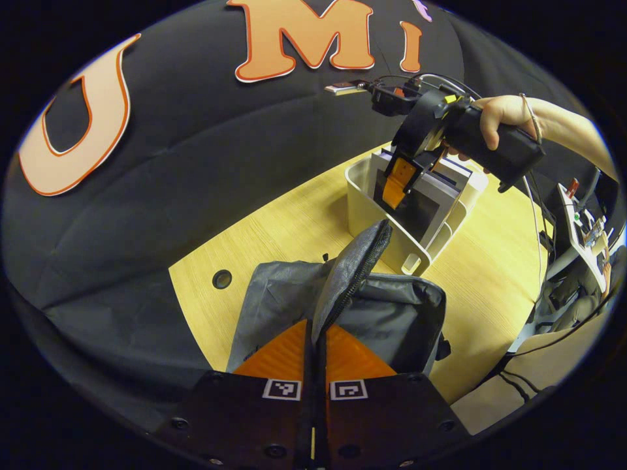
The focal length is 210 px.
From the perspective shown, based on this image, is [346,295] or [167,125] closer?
[346,295]

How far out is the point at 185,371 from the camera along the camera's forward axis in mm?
409

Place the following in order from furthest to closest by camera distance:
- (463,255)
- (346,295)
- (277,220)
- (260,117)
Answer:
(277,220), (463,255), (260,117), (346,295)

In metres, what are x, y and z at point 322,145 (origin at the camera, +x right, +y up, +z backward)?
(0.026, 0.297, -0.556)

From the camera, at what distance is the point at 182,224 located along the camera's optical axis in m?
0.444

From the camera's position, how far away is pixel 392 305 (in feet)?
1.247

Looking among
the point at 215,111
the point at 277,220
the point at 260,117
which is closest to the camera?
the point at 215,111

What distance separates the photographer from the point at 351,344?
0.106 m

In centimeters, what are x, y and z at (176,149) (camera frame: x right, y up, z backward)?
(-25.0, 18.1, -29.2)

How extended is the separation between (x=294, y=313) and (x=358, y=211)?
0.274 meters

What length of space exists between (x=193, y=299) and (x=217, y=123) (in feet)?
1.585

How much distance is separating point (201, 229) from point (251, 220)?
0.154 metres

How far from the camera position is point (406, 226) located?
386 mm

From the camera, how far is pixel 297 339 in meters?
0.111

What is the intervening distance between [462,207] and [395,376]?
46.5 centimetres

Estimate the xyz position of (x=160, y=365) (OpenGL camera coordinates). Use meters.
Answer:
(-0.498, -0.480, -0.408)

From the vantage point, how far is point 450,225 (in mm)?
444

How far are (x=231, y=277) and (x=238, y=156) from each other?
33.4cm

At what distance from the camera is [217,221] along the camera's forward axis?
528 millimetres

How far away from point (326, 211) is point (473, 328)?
533mm

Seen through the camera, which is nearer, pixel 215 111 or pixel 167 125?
pixel 167 125

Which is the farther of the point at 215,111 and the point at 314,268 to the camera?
the point at 314,268

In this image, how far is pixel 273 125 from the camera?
397mm
